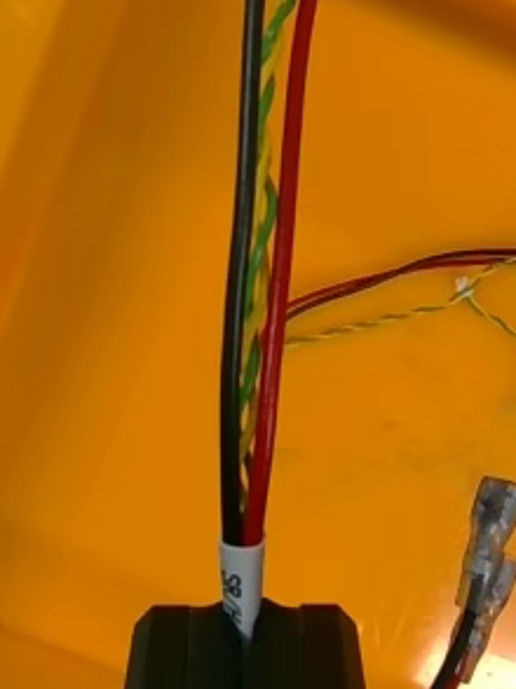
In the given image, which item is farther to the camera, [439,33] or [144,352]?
[144,352]

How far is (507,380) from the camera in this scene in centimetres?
30.8

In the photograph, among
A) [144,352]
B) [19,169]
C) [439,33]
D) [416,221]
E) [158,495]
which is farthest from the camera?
[158,495]

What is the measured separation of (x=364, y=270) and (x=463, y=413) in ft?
0.195

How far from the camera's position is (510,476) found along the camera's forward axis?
322 mm

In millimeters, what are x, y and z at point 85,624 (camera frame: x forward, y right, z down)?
(355, -62, 100)

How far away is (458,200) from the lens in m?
0.286

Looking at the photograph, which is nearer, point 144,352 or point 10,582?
point 144,352

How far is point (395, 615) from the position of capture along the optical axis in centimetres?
34.6

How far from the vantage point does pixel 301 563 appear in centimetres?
34.0

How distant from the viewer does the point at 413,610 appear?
34.5cm

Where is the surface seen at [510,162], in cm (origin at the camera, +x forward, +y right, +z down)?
(28.0, 7.8, -5.6)

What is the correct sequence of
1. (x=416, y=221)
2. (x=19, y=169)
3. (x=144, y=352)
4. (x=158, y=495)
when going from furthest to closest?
(x=158, y=495)
(x=144, y=352)
(x=416, y=221)
(x=19, y=169)

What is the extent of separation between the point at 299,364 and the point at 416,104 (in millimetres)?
93

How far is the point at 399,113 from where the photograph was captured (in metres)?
0.276

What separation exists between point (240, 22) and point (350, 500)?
16.4cm

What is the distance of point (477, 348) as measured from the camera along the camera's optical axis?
0.304 m

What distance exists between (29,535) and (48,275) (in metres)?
0.098

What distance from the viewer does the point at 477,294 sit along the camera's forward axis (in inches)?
11.67

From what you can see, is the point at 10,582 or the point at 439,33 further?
the point at 10,582

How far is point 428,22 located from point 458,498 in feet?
0.523

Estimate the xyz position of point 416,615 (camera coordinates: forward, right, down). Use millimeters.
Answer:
(346, 56, 93)
